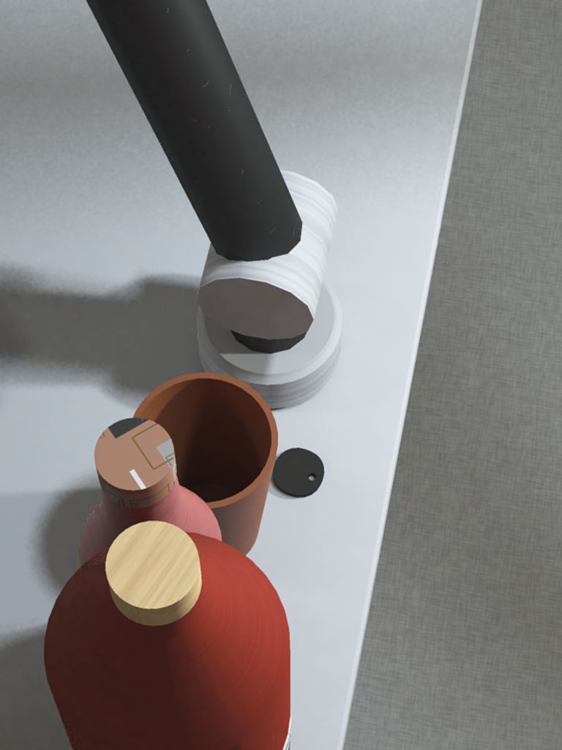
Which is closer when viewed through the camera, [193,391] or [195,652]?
[195,652]

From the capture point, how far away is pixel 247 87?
42.13 inches

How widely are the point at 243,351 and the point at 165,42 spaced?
243 millimetres

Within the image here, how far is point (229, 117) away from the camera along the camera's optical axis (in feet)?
2.61

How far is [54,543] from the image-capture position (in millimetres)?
946

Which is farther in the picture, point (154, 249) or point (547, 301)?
point (547, 301)

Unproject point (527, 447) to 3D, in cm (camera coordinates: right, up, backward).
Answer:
(23.6, -6.9, -181.5)

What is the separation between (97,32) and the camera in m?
1.09

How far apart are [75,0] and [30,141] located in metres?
0.10

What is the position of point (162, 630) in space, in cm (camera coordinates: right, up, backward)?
(-3.9, -8.3, -61.9)

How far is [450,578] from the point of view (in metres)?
1.75

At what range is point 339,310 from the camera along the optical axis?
96.8 centimetres

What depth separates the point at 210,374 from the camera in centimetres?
87.5

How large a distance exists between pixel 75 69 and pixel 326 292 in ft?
0.72

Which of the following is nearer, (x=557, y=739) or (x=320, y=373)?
(x=320, y=373)

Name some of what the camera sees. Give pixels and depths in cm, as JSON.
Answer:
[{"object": "bottle", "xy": [170, 647], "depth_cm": 62.7}, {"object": "cup", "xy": [219, 447], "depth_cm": 92.5}]

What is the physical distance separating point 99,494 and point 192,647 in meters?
0.34

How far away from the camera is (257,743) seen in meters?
0.68
